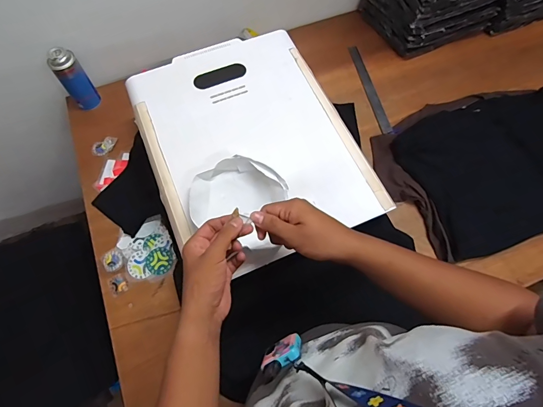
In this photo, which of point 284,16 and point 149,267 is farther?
point 284,16

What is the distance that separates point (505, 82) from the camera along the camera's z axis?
1.00 metres

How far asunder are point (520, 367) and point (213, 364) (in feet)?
1.03

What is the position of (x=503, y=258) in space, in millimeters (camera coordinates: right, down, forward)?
(517, 118, 822)

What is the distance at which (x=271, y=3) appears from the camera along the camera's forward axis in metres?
0.95

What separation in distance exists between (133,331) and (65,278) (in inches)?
15.62

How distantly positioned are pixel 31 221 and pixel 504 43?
6.551 ft

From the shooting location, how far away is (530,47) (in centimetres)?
102.9

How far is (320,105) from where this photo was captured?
2.403 feet

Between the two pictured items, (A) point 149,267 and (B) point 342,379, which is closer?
(B) point 342,379

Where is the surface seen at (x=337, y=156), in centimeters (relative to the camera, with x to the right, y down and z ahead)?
(13.2, -9.9, 70.5)

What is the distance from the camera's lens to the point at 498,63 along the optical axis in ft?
3.32

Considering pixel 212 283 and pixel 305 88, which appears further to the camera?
pixel 305 88

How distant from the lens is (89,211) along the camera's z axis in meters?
0.80

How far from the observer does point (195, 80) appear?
2.447ft

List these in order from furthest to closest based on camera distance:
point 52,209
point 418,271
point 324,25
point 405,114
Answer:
point 52,209 > point 324,25 > point 405,114 > point 418,271

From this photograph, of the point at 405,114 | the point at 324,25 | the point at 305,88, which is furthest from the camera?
the point at 324,25

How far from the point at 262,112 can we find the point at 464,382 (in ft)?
1.96

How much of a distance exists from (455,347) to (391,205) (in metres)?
0.40

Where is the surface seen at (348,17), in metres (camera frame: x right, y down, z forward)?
(0.239, -0.588, 1.047)

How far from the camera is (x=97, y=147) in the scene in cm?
85.4

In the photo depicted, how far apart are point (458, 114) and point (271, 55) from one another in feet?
1.75

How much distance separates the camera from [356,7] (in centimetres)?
105.4
